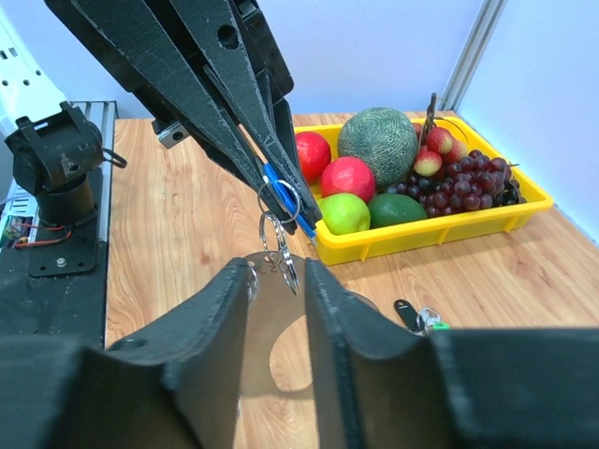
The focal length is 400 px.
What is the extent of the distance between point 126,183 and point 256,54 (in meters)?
0.455

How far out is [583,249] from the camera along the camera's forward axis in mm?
629

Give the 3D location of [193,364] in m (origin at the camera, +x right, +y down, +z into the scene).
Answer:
(-0.016, 0.021, 0.059)

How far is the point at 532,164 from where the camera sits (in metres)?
0.764

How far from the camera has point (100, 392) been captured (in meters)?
0.036

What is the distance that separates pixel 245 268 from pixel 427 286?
43.7cm

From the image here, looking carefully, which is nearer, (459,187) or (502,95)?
(459,187)

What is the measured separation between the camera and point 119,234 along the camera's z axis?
508mm

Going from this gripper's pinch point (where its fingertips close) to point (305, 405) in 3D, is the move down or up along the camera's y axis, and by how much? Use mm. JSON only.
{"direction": "down", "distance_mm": 159}

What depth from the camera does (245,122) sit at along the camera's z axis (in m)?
0.160

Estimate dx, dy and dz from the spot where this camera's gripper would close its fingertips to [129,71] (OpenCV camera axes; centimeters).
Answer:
(-6.0, -8.3, 1.9)

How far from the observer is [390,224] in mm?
530

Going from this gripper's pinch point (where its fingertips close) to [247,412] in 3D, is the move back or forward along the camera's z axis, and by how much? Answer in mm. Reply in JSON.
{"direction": "forward", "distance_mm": 229}

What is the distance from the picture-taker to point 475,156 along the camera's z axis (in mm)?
606

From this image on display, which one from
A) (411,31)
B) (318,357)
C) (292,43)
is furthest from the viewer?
(411,31)

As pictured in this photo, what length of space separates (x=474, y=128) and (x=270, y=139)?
854 millimetres

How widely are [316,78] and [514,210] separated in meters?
0.445

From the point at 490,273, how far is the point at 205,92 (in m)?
0.516

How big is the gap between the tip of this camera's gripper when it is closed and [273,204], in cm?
3.1

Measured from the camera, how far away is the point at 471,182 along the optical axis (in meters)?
0.559

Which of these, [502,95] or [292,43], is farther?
[502,95]

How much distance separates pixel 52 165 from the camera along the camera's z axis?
399mm

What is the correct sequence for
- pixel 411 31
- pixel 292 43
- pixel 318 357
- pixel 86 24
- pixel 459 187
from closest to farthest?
pixel 318 357, pixel 86 24, pixel 459 187, pixel 292 43, pixel 411 31

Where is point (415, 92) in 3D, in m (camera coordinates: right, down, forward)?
(0.254, -0.293, 0.897)

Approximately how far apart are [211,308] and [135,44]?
0.110 metres

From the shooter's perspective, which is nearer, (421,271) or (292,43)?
(421,271)

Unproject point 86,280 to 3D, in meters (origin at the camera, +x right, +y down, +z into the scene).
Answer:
(-0.244, 0.064, 0.447)
